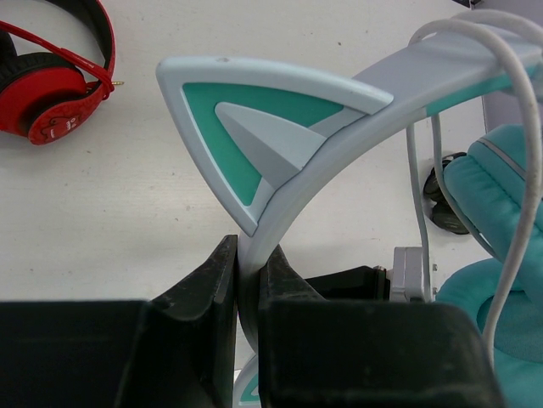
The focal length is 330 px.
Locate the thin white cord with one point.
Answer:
[528, 136]

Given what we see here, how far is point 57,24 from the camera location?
1.194 ft

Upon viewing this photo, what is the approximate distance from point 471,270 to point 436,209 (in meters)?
0.450

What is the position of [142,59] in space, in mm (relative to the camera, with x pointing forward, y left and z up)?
(404, 151, 180)

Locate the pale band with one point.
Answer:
[254,255]

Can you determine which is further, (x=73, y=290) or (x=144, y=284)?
(x=144, y=284)

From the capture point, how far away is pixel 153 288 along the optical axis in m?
0.383

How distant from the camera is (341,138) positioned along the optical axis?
82mm

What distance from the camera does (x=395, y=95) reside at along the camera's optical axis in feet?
0.254

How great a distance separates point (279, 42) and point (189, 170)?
0.246m

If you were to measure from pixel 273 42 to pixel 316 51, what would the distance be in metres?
0.078

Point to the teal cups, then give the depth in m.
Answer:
[496, 212], 0.100 m

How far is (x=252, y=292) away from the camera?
111mm

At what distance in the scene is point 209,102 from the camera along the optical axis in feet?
0.266

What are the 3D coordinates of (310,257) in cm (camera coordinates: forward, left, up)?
(48.2, -6.6, -7.3)

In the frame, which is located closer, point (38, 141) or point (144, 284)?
point (38, 141)

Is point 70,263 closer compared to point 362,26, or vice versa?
point 70,263

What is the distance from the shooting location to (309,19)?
52.7 centimetres

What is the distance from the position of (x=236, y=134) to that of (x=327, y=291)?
0.908ft

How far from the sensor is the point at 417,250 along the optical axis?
0.868ft
